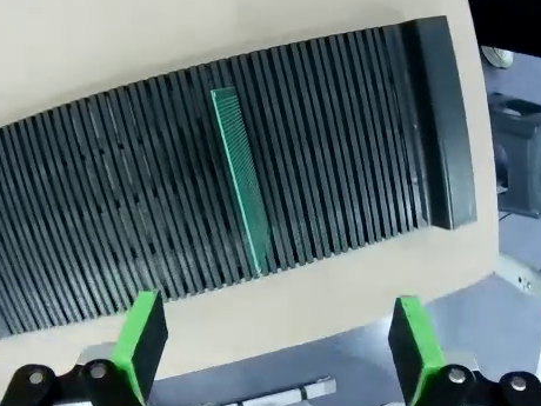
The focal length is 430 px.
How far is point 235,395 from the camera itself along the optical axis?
1.466m

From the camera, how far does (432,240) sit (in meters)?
0.394

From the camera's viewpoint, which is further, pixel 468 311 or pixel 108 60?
pixel 468 311

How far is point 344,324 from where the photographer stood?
1.320 feet

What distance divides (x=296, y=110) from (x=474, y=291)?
155.9 centimetres

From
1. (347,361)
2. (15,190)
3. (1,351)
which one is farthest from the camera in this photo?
(347,361)

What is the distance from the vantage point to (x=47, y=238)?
31.2 cm

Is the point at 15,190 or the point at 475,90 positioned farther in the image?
the point at 475,90

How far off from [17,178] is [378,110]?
30.0 cm

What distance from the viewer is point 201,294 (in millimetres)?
367

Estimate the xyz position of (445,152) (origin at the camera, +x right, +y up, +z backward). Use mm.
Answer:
(144, 41, -324)

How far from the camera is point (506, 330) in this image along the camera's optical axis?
1.675 metres

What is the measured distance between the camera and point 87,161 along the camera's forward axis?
0.304m

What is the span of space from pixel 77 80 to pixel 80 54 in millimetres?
22

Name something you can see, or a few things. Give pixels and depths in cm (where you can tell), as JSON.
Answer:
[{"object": "black slotted rack", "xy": [72, 212], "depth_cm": 31.3}, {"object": "thin green circuit board", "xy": [241, 188]}]

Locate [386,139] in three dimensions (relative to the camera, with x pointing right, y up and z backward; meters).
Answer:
(0.096, 0.052, -0.337)

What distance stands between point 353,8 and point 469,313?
1612 millimetres

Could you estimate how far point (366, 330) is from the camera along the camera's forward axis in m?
1.490
